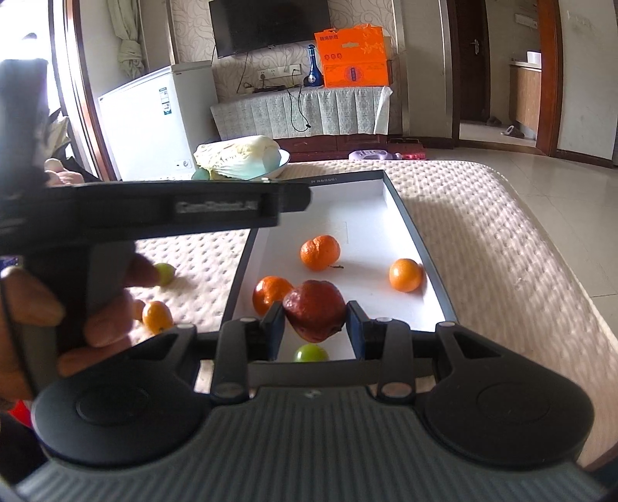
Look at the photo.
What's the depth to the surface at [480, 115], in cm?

271.4 centimetres.

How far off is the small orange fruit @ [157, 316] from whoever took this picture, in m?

0.239 metres.

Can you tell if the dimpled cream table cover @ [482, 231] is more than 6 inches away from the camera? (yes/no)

Yes.

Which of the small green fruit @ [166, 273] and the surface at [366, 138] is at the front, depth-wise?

The small green fruit @ [166, 273].

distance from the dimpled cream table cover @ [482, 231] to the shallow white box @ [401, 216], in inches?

4.5 inches.

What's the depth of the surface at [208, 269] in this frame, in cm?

33.3 centimetres.

